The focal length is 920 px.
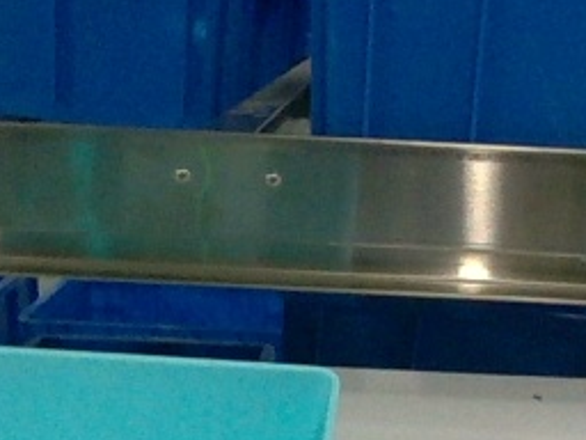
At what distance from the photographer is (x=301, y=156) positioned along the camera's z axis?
0.569 metres

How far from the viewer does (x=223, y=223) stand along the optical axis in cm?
58.7

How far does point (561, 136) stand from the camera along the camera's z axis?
573 millimetres

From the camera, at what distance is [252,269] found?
23.39 inches

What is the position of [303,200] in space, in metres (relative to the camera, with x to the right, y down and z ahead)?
(0.007, -0.011, 0.577)

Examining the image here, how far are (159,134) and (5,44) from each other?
0.734 feet

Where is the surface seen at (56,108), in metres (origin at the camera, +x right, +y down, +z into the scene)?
(-0.179, -0.082, 0.734)

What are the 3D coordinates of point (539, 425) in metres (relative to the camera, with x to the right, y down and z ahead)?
(0.164, 0.136, 0.588)

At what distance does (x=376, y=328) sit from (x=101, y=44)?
389mm

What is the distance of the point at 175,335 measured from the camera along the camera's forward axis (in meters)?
1.326

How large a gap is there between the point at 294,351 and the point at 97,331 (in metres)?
0.467

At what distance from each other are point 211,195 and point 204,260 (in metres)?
0.043

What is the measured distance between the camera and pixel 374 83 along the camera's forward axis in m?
0.572

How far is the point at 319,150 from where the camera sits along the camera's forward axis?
22.29 inches

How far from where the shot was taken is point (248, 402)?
46.5 centimetres

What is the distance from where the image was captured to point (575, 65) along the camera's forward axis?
56.0 centimetres

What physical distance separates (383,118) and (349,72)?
0.034 metres

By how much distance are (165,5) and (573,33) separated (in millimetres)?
305
